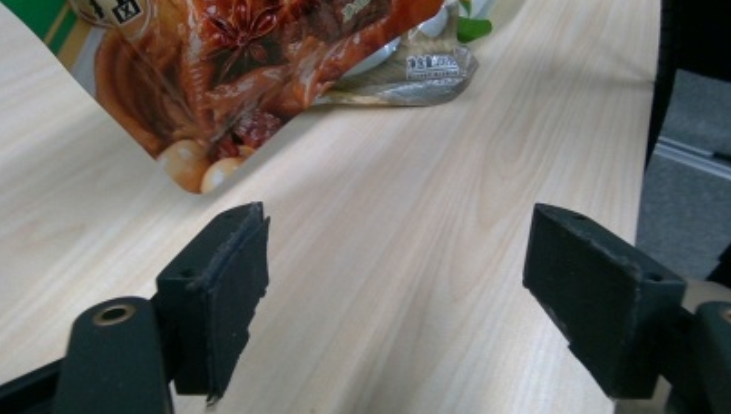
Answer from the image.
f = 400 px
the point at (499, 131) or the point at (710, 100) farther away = point at (710, 100)
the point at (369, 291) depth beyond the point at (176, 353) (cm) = 10.6
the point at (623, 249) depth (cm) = 7.6
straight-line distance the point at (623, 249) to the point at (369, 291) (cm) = 11.3
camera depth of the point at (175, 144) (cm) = 17.7
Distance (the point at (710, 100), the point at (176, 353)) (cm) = 173.3
